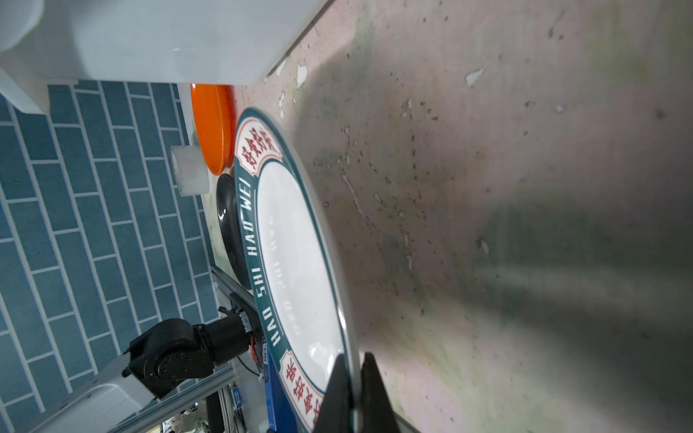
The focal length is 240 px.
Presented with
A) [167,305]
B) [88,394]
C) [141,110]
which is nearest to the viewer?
[88,394]

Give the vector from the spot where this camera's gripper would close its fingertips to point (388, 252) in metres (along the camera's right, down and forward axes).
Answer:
(0.023, -0.036, 0.050)

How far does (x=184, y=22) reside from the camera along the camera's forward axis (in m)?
0.12

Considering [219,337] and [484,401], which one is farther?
[219,337]

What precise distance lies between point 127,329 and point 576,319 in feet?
2.54

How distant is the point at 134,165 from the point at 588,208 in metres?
0.74

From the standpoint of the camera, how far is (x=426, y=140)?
113mm

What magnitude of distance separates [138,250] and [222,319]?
0.34 metres

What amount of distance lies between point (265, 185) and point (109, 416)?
0.35m

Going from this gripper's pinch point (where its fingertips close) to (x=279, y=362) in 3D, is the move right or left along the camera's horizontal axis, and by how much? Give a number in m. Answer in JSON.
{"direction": "left", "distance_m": 0.052}

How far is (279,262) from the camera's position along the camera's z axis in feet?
0.58

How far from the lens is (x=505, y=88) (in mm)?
87

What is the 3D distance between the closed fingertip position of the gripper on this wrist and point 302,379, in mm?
82

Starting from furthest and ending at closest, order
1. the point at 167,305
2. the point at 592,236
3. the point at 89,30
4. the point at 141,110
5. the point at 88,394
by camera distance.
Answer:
the point at 167,305, the point at 141,110, the point at 88,394, the point at 89,30, the point at 592,236

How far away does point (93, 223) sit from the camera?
1.667ft

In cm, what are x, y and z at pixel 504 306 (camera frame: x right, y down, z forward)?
(6.4, 3.2, 10.2)

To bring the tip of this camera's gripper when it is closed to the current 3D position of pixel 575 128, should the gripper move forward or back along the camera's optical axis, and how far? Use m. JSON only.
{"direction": "back", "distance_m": 0.019}

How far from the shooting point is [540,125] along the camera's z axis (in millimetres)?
81

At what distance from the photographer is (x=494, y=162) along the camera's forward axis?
0.308 ft

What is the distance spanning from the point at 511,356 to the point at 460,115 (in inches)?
3.81

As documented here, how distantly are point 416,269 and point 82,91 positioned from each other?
0.73 meters

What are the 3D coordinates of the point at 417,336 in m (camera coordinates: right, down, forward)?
(0.038, 0.060, 0.141)

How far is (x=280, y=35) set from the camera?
0.495ft

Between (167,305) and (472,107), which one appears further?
(167,305)

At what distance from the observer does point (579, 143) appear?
75mm

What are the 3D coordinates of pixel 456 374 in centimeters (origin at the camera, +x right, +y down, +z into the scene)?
(5.4, 7.2, 12.6)
